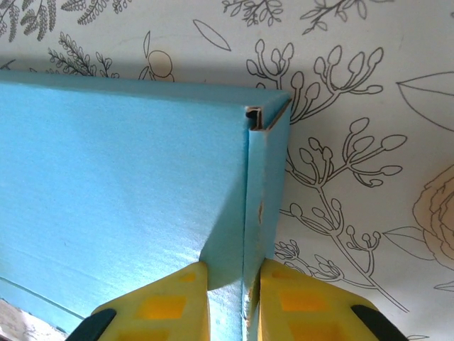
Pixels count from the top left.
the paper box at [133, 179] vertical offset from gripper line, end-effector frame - up: 3.3 centimeters
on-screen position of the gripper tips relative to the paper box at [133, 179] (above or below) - below
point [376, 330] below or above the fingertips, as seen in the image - below
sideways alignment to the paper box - left: 3.1 centimeters
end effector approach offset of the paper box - 0.7 centimeters
